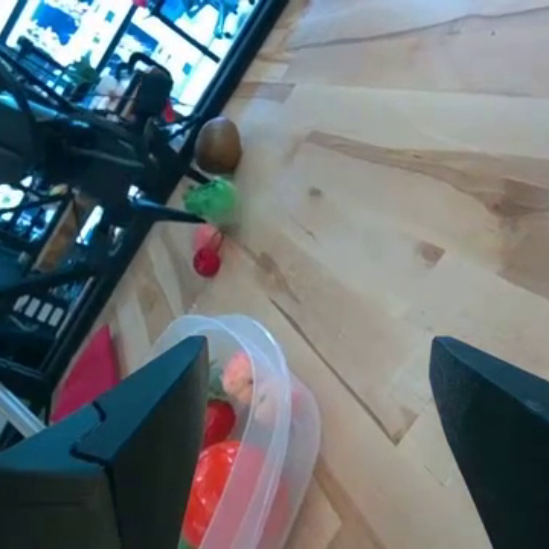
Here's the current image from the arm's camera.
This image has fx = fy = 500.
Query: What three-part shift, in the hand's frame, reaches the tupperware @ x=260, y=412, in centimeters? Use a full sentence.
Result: To bring the fingertips to the tupperware @ x=260, y=412, the gripper must move 2.3 cm left, 8.6 cm down and 9.6 cm forward.
